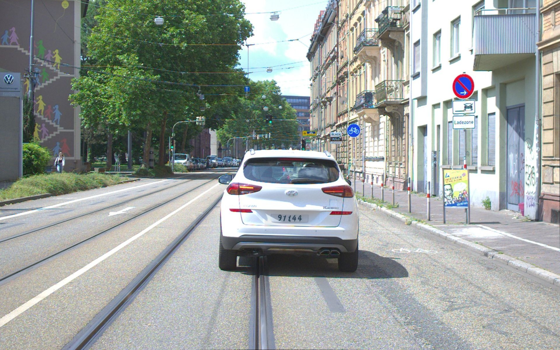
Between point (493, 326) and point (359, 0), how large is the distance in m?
64.8

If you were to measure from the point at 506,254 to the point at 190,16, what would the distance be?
58994 millimetres

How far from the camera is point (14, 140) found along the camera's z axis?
52941 millimetres

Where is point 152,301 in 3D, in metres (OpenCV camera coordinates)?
(-1.34, 1.37, 10.64)

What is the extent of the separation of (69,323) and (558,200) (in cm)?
1624

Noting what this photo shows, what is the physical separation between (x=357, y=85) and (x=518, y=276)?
6220 cm

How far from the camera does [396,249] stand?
17.4 meters

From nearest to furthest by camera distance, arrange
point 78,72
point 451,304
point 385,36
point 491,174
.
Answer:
point 451,304, point 491,174, point 385,36, point 78,72

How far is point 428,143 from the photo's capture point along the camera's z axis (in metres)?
42.0

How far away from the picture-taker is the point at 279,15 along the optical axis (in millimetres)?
51356

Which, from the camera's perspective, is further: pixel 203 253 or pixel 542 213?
pixel 542 213

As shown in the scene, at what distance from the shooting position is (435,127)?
41626 millimetres

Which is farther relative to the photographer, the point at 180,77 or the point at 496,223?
the point at 180,77

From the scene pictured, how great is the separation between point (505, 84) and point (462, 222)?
6.19 meters

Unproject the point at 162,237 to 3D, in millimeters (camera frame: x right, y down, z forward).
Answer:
(-2133, 1216, 18466)

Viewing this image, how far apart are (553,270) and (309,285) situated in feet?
12.6

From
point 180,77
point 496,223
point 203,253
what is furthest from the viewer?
point 180,77

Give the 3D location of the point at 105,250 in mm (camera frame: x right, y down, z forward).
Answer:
(-2733, 1240, 15798)

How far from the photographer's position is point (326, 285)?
12.2 meters

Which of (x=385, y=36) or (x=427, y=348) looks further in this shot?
(x=385, y=36)

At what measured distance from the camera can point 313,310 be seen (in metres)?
9.97

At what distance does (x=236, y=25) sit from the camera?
75.5 meters

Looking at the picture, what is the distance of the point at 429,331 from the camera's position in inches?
352
